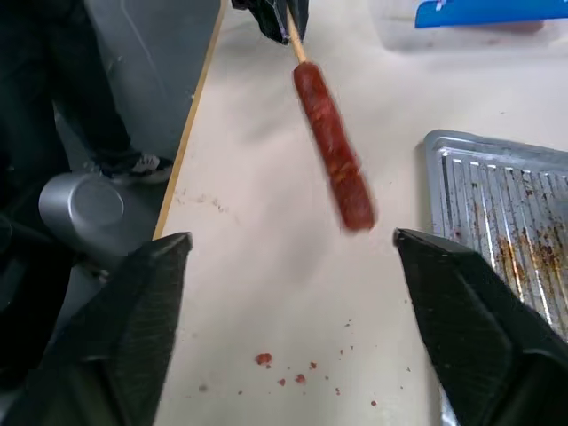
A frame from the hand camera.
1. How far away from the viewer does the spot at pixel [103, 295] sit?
6.6 cm.
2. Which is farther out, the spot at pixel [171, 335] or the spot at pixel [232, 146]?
The spot at pixel [232, 146].
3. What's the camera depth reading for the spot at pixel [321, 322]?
20.0 cm.
